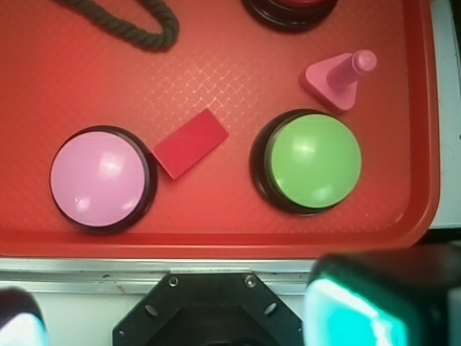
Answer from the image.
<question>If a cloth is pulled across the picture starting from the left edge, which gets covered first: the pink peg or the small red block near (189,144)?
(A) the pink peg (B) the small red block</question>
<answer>(B) the small red block</answer>
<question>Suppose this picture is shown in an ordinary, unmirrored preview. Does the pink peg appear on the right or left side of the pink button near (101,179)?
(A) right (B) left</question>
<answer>(A) right</answer>
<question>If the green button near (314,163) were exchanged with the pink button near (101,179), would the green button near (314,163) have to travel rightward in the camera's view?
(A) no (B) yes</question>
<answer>(A) no</answer>
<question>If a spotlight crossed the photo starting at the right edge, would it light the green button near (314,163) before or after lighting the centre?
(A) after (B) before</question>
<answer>(B) before</answer>
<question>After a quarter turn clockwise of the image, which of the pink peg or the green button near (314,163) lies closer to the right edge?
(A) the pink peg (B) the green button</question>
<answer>(A) the pink peg</answer>
